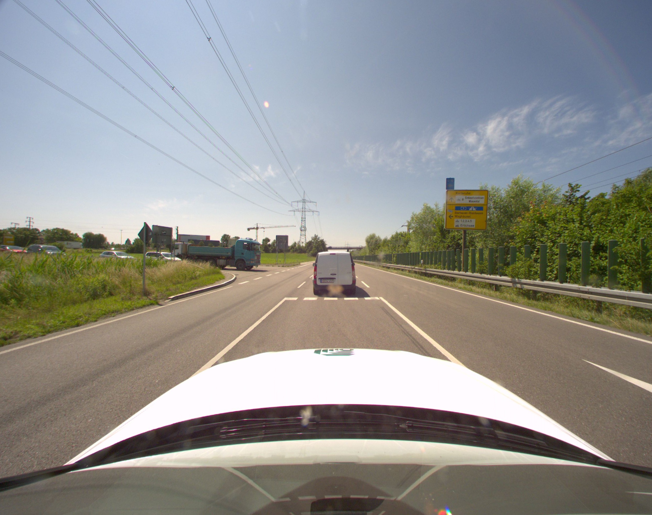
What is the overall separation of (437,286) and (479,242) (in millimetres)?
8152

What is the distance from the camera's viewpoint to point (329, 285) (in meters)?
9.43

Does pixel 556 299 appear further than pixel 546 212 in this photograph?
No

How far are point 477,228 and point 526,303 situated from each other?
8.70m

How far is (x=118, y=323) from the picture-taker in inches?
233

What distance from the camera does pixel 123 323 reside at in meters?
5.88

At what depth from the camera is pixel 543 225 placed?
11159 millimetres

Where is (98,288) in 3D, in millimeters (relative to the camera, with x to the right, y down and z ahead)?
(-8761, 1225, 9230)

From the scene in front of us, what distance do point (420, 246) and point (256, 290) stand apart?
19.1 meters

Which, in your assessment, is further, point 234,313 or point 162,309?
point 162,309

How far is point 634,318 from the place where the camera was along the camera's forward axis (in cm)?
526

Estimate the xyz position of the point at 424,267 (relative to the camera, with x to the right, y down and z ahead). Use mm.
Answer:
(6754, 835, 17436)

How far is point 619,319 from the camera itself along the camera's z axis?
544 cm

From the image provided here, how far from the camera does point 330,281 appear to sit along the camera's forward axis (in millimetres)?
9523

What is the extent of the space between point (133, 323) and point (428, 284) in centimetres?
1248

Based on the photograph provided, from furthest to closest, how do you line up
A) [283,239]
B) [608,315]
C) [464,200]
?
[283,239], [464,200], [608,315]

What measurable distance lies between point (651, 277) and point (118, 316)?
42.0 ft

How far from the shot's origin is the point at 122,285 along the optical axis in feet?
33.3

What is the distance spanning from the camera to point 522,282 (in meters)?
8.53

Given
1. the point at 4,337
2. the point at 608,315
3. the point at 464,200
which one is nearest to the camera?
the point at 4,337

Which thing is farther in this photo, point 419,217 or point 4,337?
point 419,217

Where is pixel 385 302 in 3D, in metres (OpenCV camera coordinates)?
(1.81, 1.50, 7.98)

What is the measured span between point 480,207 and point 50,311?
19.7m
